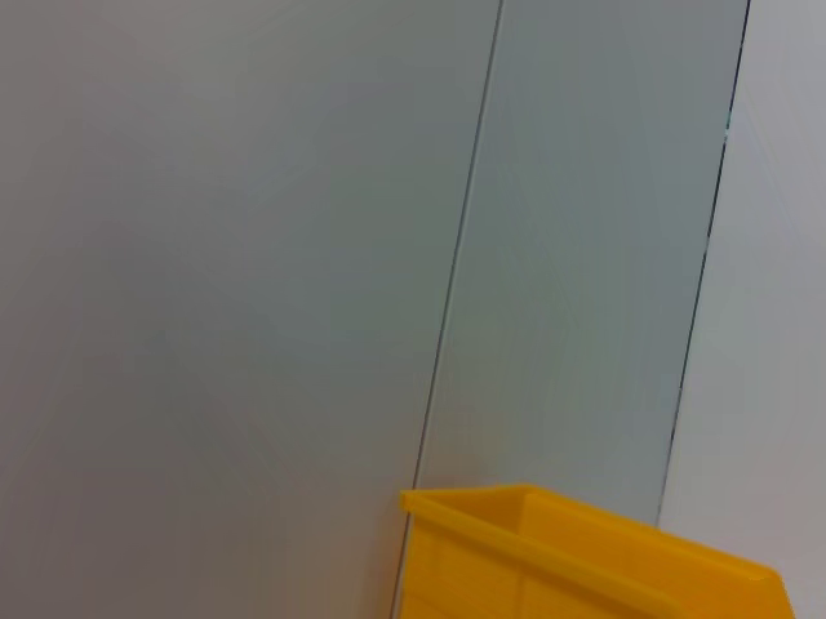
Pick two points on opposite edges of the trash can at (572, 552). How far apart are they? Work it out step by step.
Actual size ≈ 19.4 cm
Opposite edges: (407, 552), (720, 552)
Size in the image = 720 - 407 = 313 px
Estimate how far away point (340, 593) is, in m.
0.491
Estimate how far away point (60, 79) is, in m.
0.335
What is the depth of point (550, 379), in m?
0.638
